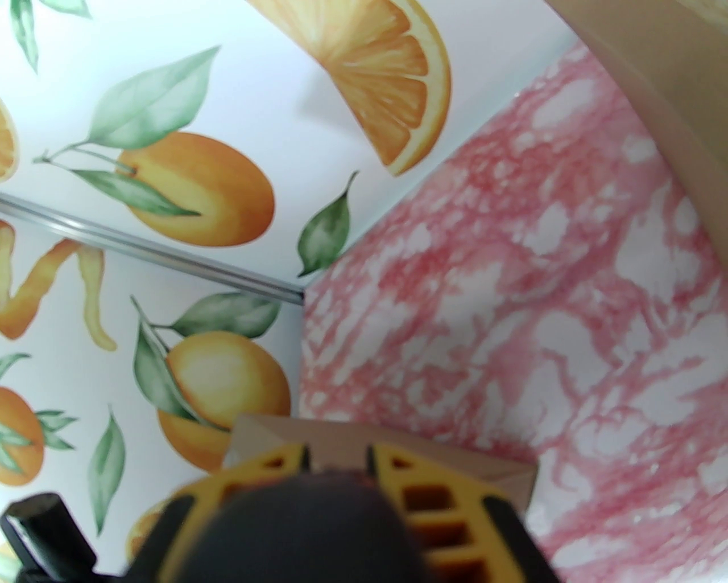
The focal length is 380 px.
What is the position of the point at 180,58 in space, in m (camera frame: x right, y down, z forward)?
(-0.186, -0.247, 0.351)

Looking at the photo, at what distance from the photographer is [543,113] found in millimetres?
315

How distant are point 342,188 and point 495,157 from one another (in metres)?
0.24

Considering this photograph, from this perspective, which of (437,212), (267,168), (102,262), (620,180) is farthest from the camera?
(102,262)

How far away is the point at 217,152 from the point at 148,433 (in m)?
0.48

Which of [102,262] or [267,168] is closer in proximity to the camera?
[267,168]

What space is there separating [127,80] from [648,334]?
1.904ft

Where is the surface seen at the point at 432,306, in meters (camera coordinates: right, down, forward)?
(0.099, 0.035, 0.403)

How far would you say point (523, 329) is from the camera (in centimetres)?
28.7

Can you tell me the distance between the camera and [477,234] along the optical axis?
369mm

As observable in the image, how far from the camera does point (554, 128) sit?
29.8cm

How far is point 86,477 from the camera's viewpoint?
45.1 centimetres

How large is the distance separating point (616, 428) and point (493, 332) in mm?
151

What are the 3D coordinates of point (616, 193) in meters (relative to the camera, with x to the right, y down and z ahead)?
(0.215, -0.063, 0.229)

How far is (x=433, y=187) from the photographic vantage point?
1.505ft

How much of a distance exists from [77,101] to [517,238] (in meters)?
0.57

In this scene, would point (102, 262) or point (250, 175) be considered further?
point (102, 262)

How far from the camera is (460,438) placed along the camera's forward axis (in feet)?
1.02

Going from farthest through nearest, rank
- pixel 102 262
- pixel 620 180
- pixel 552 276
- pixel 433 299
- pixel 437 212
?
1. pixel 102 262
2. pixel 437 212
3. pixel 433 299
4. pixel 552 276
5. pixel 620 180

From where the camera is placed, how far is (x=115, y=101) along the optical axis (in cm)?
39.1

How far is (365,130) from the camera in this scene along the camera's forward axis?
0.45 metres

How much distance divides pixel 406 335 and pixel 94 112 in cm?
51.2

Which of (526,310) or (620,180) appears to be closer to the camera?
(620,180)
